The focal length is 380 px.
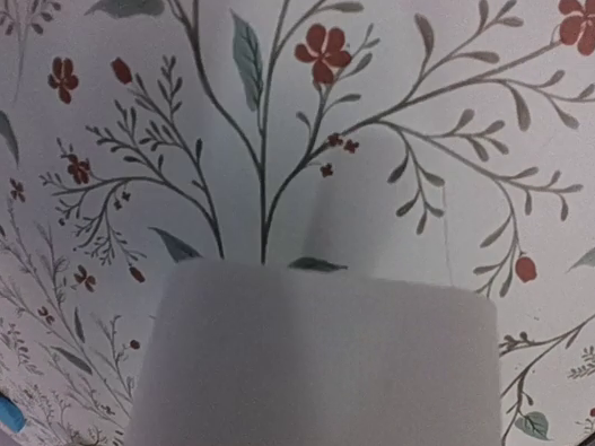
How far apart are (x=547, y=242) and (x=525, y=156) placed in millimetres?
30

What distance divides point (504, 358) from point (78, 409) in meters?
0.297

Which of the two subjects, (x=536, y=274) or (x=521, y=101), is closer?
(x=521, y=101)

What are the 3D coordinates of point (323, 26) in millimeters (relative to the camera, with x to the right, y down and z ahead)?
(7, -52, 93)

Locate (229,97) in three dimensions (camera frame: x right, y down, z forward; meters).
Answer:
(-0.020, -0.037, 0.108)

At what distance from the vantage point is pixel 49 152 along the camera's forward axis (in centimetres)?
13.5

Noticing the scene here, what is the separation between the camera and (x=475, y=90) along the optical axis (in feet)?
0.298

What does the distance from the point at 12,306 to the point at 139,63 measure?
0.196 m

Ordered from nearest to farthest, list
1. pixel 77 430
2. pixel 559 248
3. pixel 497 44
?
pixel 497 44
pixel 559 248
pixel 77 430

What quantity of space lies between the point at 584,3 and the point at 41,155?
197 millimetres

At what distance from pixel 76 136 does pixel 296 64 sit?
0.292 feet

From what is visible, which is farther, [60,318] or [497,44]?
[60,318]

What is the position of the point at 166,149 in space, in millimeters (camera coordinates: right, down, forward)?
(-43, -24, 121)

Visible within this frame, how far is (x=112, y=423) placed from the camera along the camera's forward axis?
0.791 feet

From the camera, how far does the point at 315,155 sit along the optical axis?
0.111 metres

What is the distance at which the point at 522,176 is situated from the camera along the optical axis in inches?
3.85

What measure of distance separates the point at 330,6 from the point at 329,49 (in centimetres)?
1.2

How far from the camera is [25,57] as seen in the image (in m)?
0.117

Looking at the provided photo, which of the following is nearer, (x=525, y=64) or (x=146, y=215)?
(x=525, y=64)

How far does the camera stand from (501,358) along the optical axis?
0.421ft

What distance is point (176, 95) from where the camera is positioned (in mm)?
112

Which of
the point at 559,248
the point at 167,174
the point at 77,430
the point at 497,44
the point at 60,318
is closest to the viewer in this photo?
the point at 497,44

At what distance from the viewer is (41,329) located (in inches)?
7.98
